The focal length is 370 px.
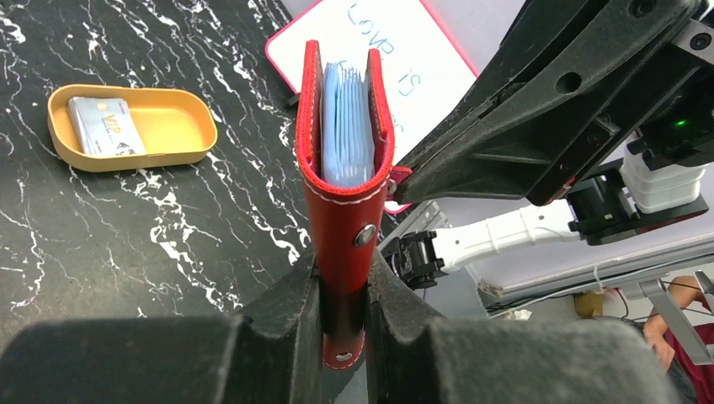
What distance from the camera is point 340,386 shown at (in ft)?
1.757

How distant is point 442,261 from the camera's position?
0.554 metres

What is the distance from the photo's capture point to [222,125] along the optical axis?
592 millimetres

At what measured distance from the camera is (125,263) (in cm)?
42.4

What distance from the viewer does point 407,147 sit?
712mm

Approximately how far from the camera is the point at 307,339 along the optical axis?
85mm

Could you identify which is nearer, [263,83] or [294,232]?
[294,232]

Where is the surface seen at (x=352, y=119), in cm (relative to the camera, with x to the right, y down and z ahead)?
(0.0, -2.2, 9.1)

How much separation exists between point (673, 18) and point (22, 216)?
0.532 meters

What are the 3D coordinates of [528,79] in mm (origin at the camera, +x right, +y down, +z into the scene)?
(76, -54, 155)

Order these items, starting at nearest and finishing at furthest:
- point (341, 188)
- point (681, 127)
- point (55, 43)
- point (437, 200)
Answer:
point (341, 188) → point (681, 127) → point (55, 43) → point (437, 200)

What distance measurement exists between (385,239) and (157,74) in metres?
0.482

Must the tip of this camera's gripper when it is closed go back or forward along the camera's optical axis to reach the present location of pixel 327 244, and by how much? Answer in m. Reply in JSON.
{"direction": "back", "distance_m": 0.059}

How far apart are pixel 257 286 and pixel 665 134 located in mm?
472

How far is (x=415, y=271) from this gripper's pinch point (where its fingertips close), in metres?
0.441

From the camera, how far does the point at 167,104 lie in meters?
0.529

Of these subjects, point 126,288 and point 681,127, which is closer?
point 681,127

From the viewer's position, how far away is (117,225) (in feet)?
1.428

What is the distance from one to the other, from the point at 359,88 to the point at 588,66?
4.02 inches

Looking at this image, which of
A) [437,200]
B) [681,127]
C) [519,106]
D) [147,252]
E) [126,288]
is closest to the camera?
[519,106]

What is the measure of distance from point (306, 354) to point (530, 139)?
143mm

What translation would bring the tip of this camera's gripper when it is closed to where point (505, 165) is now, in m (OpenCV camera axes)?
(0.078, -0.037, 0.028)

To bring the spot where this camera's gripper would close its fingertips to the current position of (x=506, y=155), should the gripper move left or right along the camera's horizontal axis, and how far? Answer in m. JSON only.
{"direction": "right", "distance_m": 0.073}

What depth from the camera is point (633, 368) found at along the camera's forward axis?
0.099ft

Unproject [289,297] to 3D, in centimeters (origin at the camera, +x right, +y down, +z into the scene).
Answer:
(-1.5, 2.2, 8.7)

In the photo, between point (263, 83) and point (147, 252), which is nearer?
point (147, 252)

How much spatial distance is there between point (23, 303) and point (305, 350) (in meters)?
0.420
